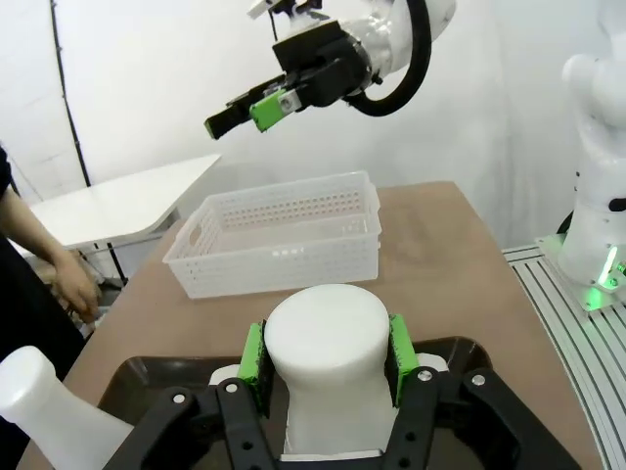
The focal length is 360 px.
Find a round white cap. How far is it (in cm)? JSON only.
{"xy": [327, 335], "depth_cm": 13.0}
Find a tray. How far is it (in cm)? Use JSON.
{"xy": [142, 377], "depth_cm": 34.4}
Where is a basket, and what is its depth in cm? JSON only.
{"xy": [314, 254], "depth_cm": 42.1}
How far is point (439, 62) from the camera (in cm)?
108.9
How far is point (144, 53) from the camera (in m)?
1.19
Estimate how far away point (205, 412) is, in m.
0.10
